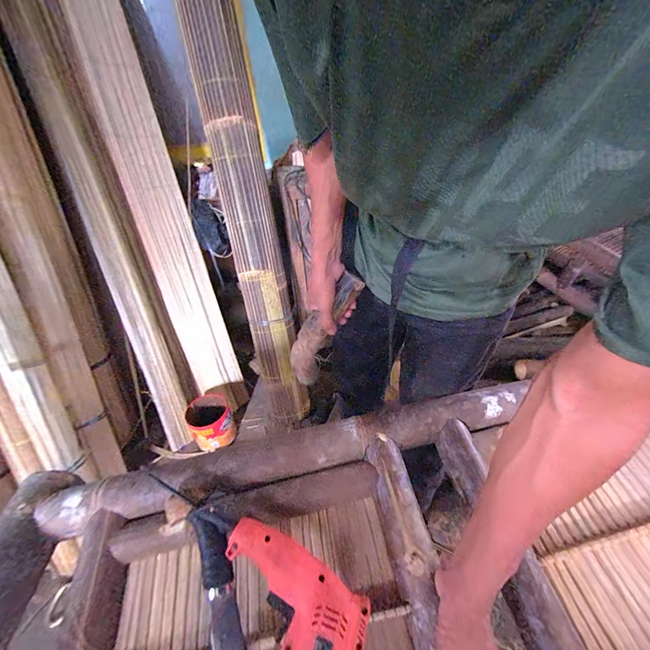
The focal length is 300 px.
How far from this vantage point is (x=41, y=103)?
0.86 metres

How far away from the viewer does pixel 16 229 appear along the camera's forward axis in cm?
81.5

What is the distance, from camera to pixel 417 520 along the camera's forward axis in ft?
1.30

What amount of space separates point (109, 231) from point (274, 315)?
0.63 m

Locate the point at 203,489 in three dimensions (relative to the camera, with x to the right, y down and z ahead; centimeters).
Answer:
(-16.7, 22.7, 41.4)

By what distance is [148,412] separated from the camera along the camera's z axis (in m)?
1.19

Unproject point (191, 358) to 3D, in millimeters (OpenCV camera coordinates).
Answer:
(-534, 133, 1202)

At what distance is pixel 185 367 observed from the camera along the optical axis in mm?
1177

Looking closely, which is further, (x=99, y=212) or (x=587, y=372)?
(x=99, y=212)

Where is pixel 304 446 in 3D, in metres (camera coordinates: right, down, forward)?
(-0.031, 0.184, 0.455)

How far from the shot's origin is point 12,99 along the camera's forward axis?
2.918ft

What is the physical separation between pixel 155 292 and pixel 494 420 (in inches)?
44.44

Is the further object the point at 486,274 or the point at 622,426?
the point at 486,274

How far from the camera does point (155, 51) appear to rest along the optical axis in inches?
45.77

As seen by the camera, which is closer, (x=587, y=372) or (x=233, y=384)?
(x=587, y=372)

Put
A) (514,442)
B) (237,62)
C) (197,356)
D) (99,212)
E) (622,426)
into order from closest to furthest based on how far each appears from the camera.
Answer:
(622,426) → (514,442) → (237,62) → (99,212) → (197,356)

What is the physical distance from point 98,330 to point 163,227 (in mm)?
435

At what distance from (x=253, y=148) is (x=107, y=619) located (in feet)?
3.34

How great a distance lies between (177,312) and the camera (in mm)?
1172

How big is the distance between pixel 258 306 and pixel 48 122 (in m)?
0.78

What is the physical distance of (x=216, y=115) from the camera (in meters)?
0.84

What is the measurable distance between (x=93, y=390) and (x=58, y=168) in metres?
0.67

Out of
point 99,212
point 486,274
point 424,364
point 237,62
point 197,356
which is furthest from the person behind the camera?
point 197,356
